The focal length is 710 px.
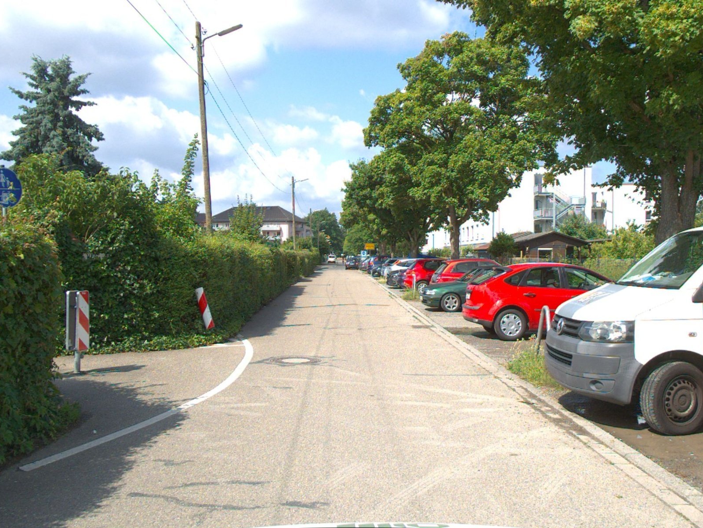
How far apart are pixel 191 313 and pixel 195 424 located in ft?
21.4

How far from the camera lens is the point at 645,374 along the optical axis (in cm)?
674

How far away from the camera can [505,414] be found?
7209 millimetres

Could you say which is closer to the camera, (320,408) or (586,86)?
(320,408)

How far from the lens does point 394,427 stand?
6675 mm

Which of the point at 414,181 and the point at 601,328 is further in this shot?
the point at 414,181

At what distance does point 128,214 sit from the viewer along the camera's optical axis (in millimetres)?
11745

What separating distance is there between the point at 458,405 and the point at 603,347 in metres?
1.74

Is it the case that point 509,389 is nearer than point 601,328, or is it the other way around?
point 601,328

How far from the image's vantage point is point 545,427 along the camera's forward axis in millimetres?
6617

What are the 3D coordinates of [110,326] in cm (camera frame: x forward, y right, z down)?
(1157, -391, 97)

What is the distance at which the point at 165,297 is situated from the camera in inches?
491

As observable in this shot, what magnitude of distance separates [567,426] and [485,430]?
0.82 metres

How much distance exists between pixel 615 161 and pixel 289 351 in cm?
581

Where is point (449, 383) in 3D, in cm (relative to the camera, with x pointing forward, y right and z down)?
(887, 122, 143)

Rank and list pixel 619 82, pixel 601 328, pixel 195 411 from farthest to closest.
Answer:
pixel 619 82, pixel 195 411, pixel 601 328

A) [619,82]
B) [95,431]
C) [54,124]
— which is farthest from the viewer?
[54,124]

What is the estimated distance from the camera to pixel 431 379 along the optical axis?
9.22 meters

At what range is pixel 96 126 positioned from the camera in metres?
44.1

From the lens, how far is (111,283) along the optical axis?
11.7m

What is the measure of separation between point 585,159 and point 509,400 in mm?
3271

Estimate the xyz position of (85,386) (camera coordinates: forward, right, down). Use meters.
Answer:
(8.50, -3.17, 1.39)

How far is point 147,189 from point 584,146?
8366 millimetres
